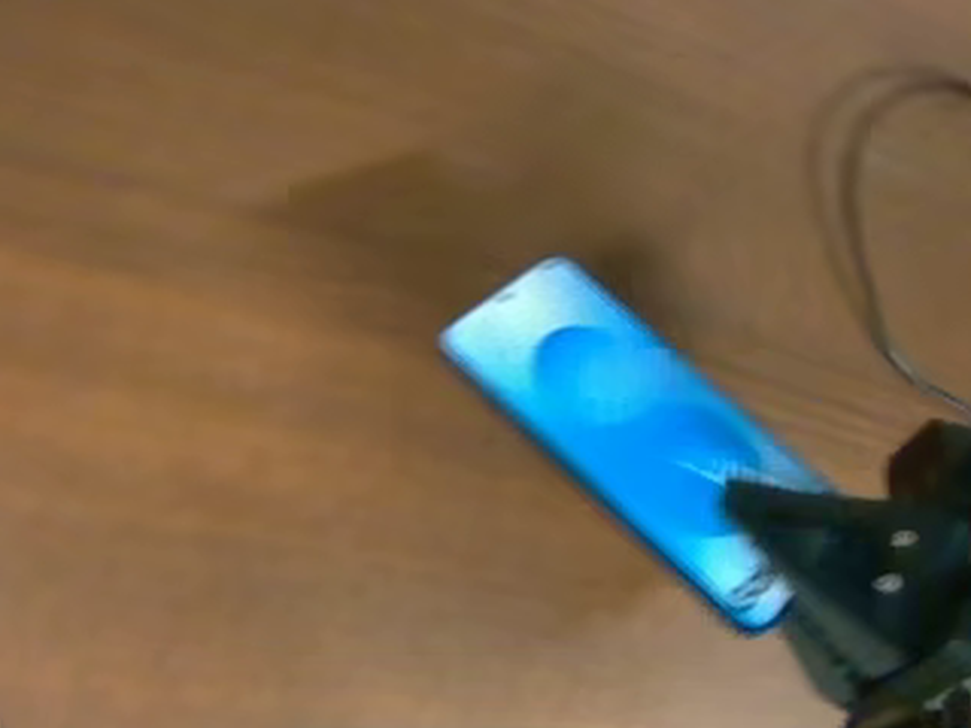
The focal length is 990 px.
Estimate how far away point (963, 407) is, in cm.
57.5
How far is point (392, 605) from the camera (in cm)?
43.8
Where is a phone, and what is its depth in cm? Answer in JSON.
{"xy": [559, 353], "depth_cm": 39.9}
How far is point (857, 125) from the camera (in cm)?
56.8
